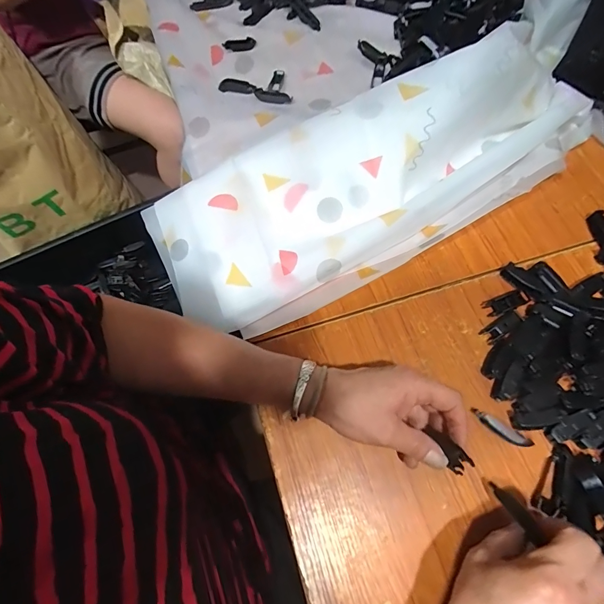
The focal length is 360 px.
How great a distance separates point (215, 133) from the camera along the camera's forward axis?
0.504 meters

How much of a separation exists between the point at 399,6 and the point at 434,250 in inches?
16.59

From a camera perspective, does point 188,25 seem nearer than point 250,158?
No

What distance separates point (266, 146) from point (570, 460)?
465 millimetres

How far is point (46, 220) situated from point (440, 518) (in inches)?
33.17

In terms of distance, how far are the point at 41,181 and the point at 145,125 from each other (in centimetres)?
21.5

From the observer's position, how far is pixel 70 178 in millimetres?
703

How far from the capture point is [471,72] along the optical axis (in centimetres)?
40.9

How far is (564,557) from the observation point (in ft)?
0.807

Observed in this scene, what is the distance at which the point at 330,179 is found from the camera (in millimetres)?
435

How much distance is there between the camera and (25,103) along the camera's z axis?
0.616m

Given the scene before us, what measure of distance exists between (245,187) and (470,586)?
0.432 meters

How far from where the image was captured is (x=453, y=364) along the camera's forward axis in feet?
1.277

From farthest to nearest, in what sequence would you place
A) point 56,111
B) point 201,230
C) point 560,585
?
point 56,111 > point 201,230 > point 560,585

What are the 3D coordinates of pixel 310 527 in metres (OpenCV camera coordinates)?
(0.008, 0.210, 0.338)

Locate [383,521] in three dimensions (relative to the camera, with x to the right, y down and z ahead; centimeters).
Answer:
(7.6, 20.3, 33.5)

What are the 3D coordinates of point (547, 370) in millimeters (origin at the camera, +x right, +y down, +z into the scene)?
(250, 70, 369)

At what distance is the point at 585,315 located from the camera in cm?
38.2

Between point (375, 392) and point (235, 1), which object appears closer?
point (375, 392)

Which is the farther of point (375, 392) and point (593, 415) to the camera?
point (593, 415)

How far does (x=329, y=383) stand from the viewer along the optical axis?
306mm

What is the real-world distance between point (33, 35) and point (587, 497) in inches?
42.24

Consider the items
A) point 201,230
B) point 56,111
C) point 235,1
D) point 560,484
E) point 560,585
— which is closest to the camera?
point 560,585
